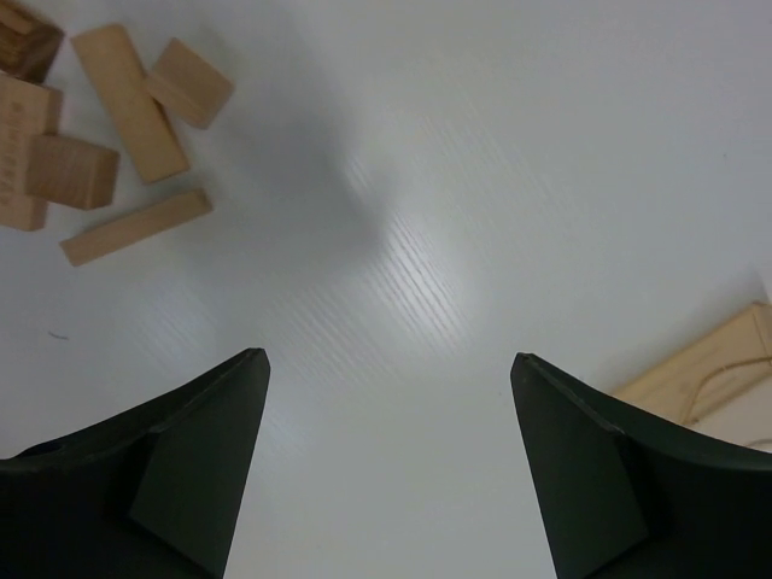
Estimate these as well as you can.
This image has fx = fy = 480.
**Question:** What lateral direction in this image must the chunky block located at [74, 171] travel to become aligned with the gripper?
**Answer:** Right.

**Question:** In camera-relative terms, what left/right, up/down and forward/back movement carries the narrow block located at [105, 51] to the position of the chunky block located at [74, 171]? No need to be exact.
**Answer:** 15 mm to the left, 60 mm down and 1 mm back.

